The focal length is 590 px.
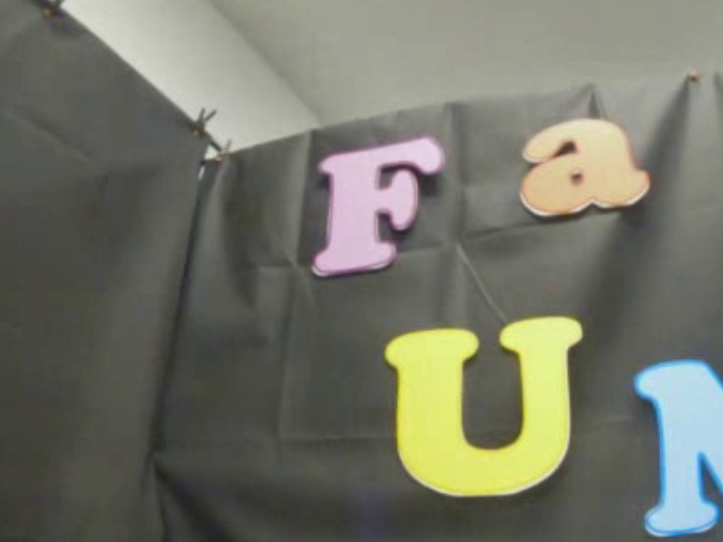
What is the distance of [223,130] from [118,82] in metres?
0.540

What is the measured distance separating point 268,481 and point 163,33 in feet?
6.537

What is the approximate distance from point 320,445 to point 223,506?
23.4 cm

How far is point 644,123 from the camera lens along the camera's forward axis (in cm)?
110.9

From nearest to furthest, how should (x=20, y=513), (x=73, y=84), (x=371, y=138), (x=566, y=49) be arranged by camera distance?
1. (x=20, y=513)
2. (x=73, y=84)
3. (x=371, y=138)
4. (x=566, y=49)

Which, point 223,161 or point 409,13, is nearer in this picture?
point 223,161

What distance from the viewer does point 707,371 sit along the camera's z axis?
2.653 ft

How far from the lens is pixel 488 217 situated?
3.738 ft

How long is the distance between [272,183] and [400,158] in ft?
1.080

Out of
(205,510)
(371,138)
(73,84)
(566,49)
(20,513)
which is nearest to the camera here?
(20,513)

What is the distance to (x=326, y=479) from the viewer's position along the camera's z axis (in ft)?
3.104

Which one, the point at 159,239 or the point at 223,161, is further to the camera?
the point at 223,161

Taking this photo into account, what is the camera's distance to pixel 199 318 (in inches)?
47.84

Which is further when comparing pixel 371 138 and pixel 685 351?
pixel 371 138

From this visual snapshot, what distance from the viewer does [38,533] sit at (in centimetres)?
78.1

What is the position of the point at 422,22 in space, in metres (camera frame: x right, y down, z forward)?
(0.227, -1.295, 2.411)

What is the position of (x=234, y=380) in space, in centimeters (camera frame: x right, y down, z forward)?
(-25.8, 23.9, 111.2)

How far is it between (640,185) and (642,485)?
2.116 ft

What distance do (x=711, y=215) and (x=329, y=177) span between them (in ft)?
2.785

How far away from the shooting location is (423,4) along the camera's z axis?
2.323m

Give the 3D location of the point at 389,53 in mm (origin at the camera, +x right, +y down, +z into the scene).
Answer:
(96, -1184, 2586)

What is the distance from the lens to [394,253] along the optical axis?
1182 mm

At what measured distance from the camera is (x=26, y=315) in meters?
0.933
